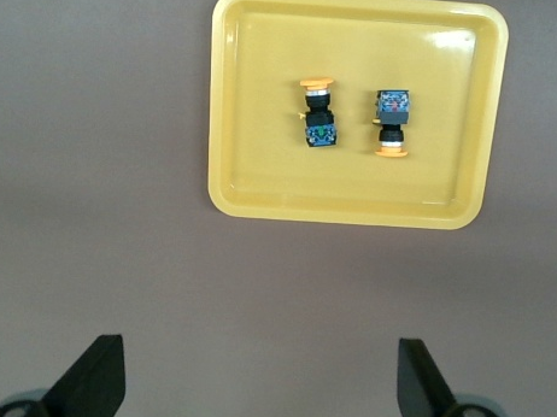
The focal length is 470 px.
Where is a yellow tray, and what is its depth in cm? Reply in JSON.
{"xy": [435, 50], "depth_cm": 55.3}
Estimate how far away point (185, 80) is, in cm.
55.8
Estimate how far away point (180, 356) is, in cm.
63.9
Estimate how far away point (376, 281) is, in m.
0.62
